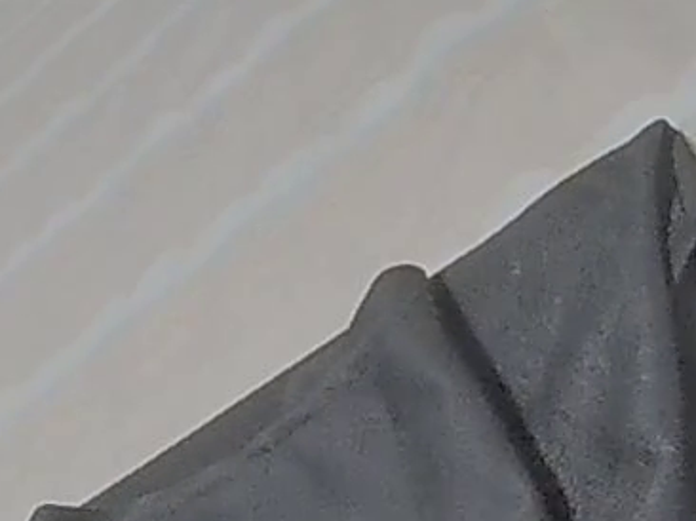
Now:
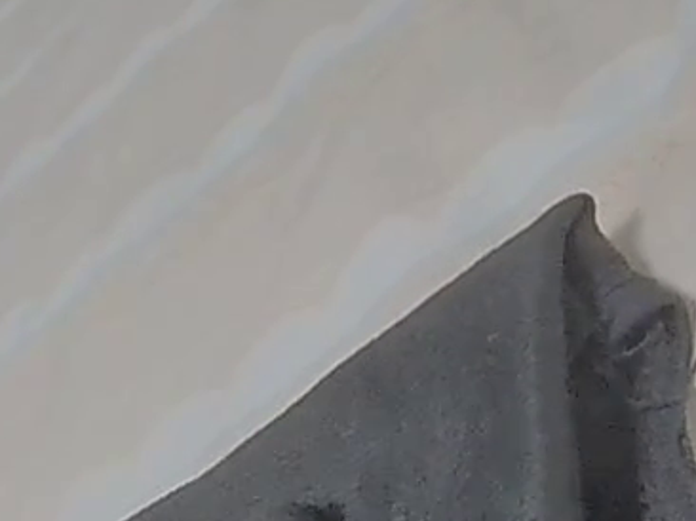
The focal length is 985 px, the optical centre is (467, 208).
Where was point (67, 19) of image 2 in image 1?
[187, 2]
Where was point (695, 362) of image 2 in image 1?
out of view
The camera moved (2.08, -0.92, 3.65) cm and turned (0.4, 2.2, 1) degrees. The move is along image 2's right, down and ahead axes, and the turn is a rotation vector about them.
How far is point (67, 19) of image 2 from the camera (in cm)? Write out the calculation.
In image 1: (187, 2)
Lens distortion: too large to triangulate
Depth ~ 36.9 cm
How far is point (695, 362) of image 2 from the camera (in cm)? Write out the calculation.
In image 1: out of view, so can't triangulate
Depth ~ 14.1 cm
